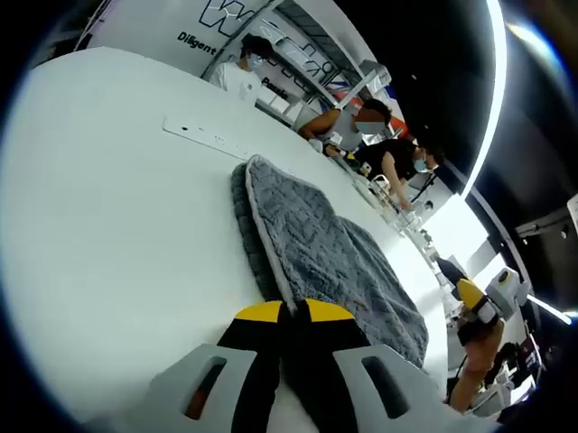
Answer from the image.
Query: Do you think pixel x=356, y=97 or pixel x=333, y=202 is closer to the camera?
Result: pixel x=333, y=202
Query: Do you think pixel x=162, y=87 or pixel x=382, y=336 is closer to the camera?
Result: pixel x=382, y=336
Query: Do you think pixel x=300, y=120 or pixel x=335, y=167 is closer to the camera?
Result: pixel x=335, y=167
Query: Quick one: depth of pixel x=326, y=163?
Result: 0.861 metres
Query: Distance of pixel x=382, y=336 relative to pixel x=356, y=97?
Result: 3.545 metres
